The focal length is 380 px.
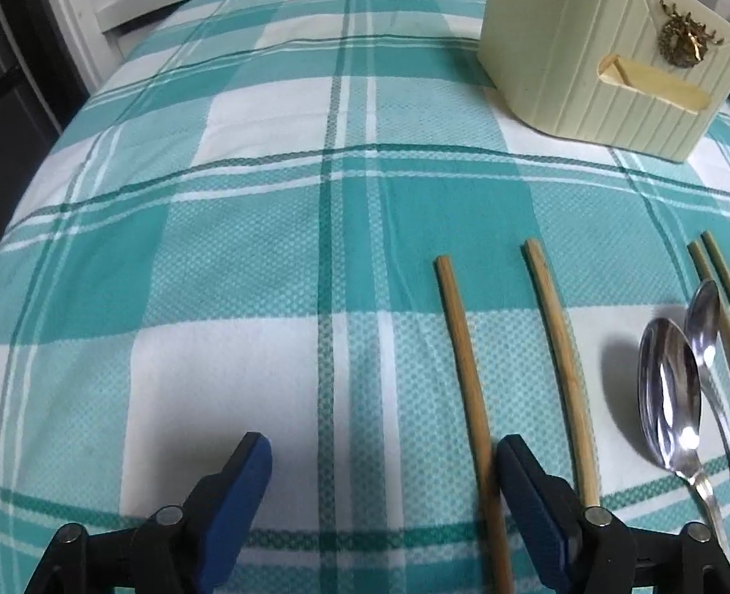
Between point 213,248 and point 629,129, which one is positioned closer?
point 213,248

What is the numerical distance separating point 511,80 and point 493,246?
0.129 m

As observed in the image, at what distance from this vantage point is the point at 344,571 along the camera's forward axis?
9.4 centimetres

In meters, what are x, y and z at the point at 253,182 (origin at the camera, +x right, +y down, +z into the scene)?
(-0.055, -0.058, 0.177)

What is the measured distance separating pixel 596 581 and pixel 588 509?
0.074 feet

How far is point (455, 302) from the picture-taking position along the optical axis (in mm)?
139

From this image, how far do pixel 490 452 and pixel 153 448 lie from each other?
0.392 ft

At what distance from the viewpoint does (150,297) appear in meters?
0.147

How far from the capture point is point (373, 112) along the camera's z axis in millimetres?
204

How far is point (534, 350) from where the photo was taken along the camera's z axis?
12.9 cm

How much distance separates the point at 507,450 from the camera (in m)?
0.099

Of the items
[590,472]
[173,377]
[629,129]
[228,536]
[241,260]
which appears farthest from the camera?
[629,129]

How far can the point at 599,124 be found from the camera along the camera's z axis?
182mm

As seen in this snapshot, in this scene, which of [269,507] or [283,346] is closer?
[269,507]

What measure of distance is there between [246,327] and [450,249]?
8.6 centimetres

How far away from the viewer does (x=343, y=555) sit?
9.7 centimetres

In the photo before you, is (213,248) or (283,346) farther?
(213,248)

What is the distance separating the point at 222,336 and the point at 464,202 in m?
0.119

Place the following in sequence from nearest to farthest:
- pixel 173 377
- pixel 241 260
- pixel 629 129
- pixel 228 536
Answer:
pixel 228 536
pixel 173 377
pixel 241 260
pixel 629 129

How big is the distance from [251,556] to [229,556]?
3.8 centimetres

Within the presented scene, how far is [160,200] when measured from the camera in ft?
0.577

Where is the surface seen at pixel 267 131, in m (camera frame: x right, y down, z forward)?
(-0.056, -0.096, 0.199)

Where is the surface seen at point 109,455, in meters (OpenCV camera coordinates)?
(-0.100, 0.057, 0.112)
